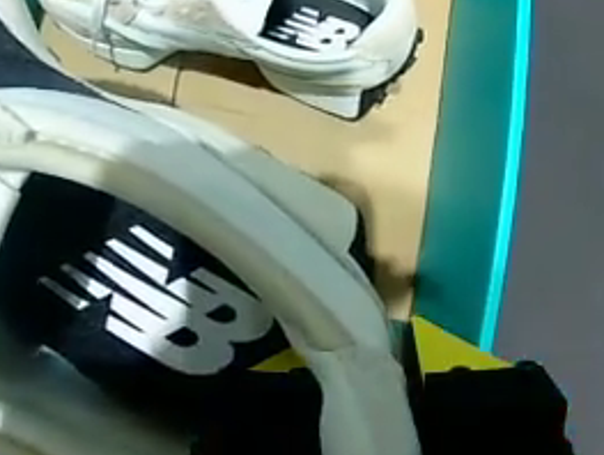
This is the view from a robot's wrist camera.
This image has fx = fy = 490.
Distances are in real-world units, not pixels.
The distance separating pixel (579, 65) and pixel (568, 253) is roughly 18 centimetres.
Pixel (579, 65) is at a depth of 38 centimetres.
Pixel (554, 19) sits 37 centimetres from the camera.
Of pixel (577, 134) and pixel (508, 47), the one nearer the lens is pixel (508, 47).
